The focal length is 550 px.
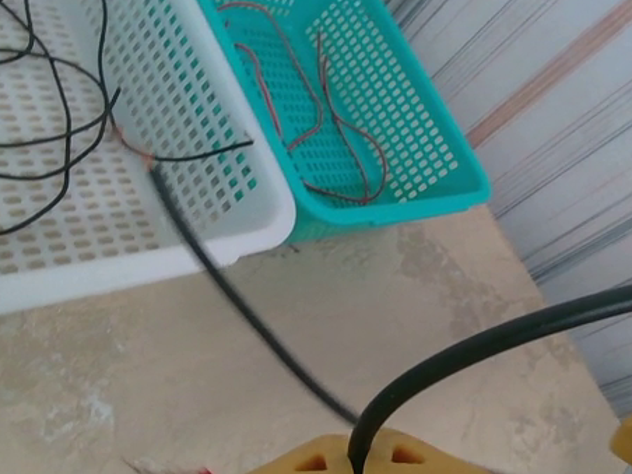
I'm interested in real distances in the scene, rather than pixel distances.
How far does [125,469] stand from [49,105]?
0.27 meters

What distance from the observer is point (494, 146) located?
799 mm

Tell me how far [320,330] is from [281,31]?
0.37 m

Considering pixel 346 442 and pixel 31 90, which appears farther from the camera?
pixel 31 90

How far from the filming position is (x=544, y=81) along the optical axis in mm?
734

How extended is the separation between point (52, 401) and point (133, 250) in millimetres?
115

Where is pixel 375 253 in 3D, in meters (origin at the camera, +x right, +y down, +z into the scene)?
(0.061, 0.017, 0.555)

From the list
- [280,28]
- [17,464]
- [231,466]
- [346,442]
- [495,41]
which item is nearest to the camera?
[346,442]

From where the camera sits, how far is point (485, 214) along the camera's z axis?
731mm

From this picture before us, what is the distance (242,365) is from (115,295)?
4.02 inches

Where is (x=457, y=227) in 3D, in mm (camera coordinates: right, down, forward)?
(178, -12, 673)

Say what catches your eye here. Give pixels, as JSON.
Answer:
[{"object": "white basket", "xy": [77, 255]}, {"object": "black cable", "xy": [511, 334]}]

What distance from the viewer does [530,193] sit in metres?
0.77

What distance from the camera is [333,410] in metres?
0.43

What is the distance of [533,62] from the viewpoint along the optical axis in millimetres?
739

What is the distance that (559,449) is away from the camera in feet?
1.85

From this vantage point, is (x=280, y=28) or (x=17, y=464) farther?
(x=280, y=28)

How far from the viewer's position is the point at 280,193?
0.36 m
